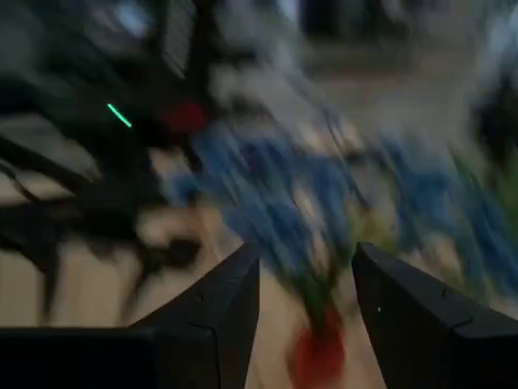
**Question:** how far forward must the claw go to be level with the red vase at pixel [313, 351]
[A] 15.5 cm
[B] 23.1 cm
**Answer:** B

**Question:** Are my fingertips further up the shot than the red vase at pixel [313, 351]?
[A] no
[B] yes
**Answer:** B

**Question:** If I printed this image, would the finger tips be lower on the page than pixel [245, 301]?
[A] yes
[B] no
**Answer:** B

